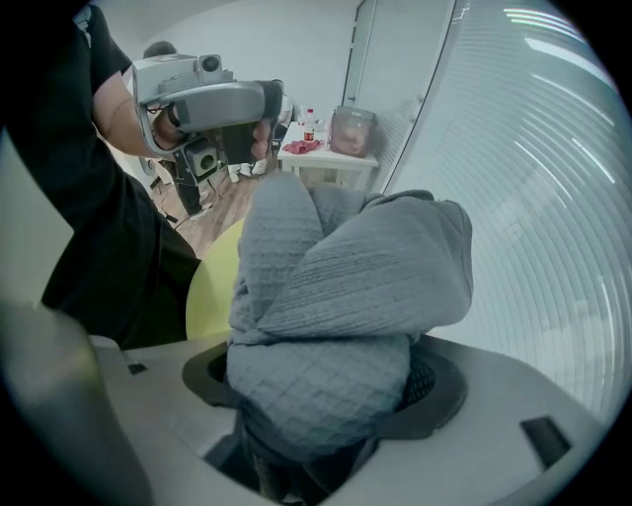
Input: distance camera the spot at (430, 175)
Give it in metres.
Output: about 0.444 metres
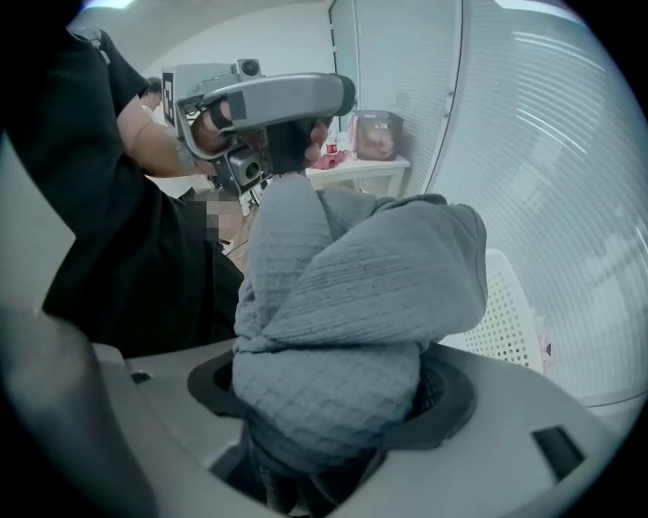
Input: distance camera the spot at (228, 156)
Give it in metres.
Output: about 0.116 metres
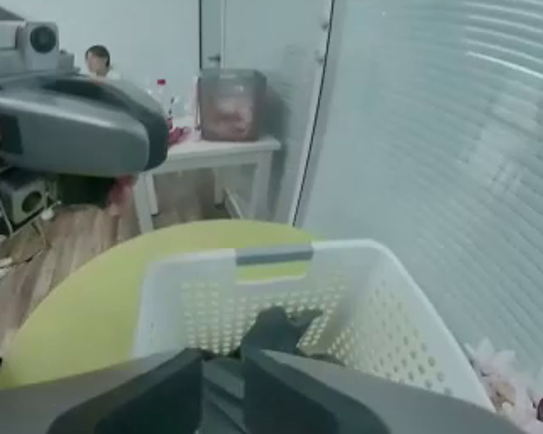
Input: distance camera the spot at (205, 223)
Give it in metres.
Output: about 0.606 metres
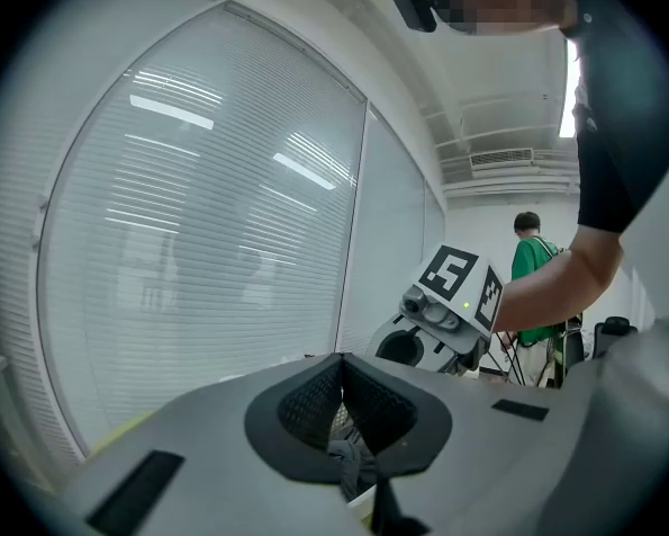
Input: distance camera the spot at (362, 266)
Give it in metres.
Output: about 0.874 metres
